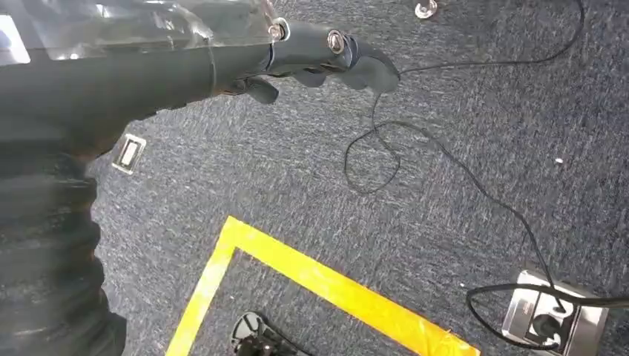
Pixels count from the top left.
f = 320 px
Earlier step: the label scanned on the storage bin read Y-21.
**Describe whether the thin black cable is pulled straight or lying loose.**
lying loose, with a loop

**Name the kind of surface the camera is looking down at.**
carpeted floor

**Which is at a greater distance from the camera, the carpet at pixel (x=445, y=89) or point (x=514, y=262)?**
carpet at pixel (x=445, y=89)

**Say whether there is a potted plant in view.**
No, there is no potted plant in view.

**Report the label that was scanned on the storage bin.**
Y-21

